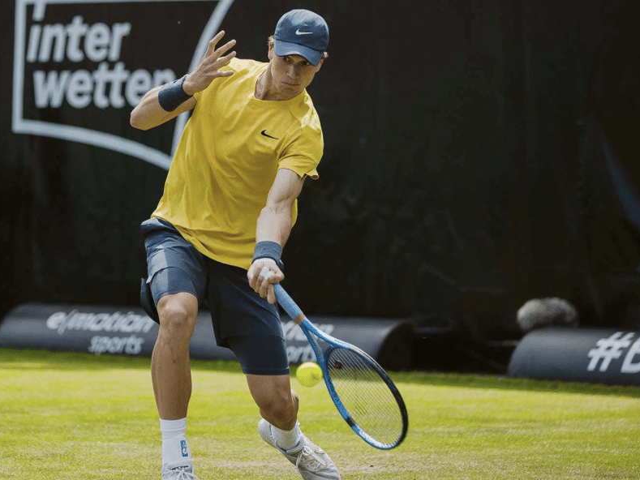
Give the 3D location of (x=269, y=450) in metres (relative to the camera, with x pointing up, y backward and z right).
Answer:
(-0.85, -8.80, -0.20)

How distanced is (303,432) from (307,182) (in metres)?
5.52

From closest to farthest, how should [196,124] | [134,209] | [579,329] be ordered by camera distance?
[196,124], [579,329], [134,209]

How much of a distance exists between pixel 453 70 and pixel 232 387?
3140mm

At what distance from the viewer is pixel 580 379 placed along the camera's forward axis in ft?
40.7

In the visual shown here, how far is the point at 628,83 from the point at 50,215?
508cm

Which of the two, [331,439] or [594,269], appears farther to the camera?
[594,269]

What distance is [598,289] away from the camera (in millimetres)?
13505

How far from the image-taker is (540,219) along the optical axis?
13.8 meters

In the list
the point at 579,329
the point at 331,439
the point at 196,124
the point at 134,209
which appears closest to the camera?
the point at 196,124

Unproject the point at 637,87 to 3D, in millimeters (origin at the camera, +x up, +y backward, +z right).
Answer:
(923, -13273, 1924)

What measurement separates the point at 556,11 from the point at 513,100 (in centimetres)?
62

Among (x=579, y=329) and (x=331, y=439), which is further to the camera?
(x=579, y=329)

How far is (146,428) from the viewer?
9633 mm

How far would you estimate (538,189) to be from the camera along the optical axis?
13759 mm

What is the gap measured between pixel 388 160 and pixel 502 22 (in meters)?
1.27

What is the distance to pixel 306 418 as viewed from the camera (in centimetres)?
1029

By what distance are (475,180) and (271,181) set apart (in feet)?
21.5

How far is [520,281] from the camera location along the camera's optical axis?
13.8m

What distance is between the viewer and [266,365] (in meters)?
7.21

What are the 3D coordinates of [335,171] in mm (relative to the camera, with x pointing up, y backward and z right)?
(464, -14799, 104)

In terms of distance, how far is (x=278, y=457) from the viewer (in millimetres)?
8546

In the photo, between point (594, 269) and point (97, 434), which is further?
point (594, 269)
